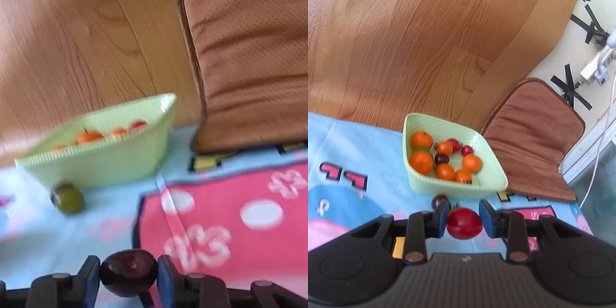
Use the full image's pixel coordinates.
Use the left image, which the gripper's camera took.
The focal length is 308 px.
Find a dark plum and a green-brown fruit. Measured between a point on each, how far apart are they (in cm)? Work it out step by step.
Dark plum: pixel (128, 272), depth: about 12.8 cm
Green-brown fruit: pixel (68, 197), depth: about 28.0 cm
Difference in the image plane: about 6.1 cm
Depth difference = 28.0 - 12.8 = 15.2 cm
Total distance = sqrt(difference in the image plane^2 + depth difference^2) = sqrt(6.1^2 + 15.2^2) = 16.4 cm
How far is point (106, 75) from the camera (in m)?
0.45
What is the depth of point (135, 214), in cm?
24.8
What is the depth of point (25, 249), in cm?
26.1
